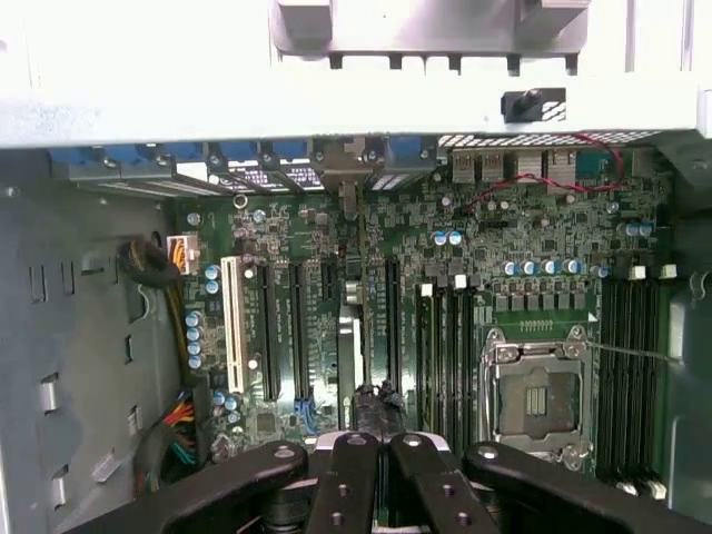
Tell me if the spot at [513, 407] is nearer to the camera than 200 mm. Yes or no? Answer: no
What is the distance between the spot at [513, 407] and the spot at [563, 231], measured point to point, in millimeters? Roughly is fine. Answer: roughly 121 mm
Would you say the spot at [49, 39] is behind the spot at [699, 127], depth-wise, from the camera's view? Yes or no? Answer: yes
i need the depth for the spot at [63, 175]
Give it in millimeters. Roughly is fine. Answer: roughly 169 mm
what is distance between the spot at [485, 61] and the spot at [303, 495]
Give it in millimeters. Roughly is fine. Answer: roughly 292 mm
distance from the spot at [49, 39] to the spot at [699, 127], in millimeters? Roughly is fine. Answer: roughly 356 mm
